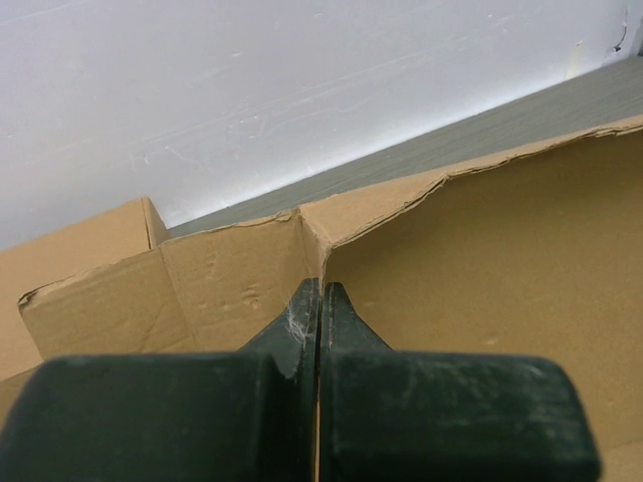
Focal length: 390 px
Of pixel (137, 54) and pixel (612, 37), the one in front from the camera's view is pixel (137, 54).
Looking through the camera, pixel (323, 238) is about 138 millimetres away.
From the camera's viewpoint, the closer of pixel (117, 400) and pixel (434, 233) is pixel (117, 400).
